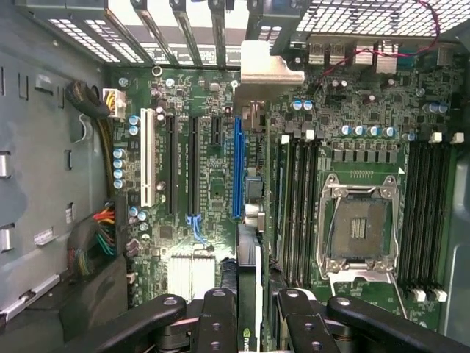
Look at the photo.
Centring the processor socket horizontally in the photo means moving it to the left.
If the processor socket were picked up and set down at the gpu, it would have traveled across the image to the left.
the depth move for the gpu to reach the processor socket, relative to the camera, is farther
